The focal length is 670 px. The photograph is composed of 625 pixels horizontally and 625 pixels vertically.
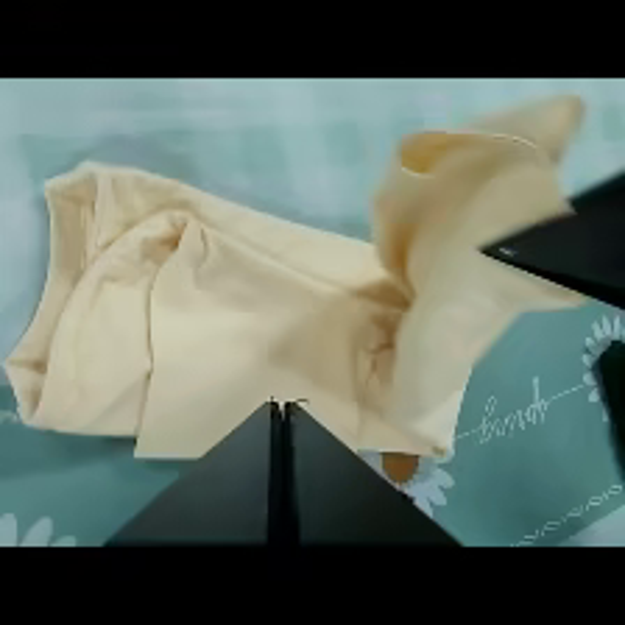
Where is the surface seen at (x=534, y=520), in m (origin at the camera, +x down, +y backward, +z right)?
(0.180, -0.610, 0.221)

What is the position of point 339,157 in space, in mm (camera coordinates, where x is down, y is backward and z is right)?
(-133, -539, 38)

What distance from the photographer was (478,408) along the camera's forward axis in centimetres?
59.1

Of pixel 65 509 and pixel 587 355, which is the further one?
pixel 587 355

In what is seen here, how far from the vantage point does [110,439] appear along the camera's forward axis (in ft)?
1.383

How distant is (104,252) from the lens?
1.414ft

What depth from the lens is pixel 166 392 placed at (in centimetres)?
44.0

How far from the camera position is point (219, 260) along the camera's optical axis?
0.464 meters

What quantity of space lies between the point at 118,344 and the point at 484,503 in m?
0.348

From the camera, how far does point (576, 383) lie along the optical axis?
2.178 ft

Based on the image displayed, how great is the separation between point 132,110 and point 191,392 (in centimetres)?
19.4

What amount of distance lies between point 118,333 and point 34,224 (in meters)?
0.084

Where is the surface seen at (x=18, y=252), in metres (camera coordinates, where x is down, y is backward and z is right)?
(-0.043, -0.404, -0.165)

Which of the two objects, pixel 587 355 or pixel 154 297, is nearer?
pixel 154 297

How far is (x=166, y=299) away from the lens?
0.447 m

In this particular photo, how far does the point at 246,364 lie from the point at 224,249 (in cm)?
8.1

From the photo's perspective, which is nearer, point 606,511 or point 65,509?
point 65,509

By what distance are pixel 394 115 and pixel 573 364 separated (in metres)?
0.304

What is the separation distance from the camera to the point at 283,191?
1.667 feet

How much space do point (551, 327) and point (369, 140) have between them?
262mm

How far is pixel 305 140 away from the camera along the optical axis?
1.716 feet
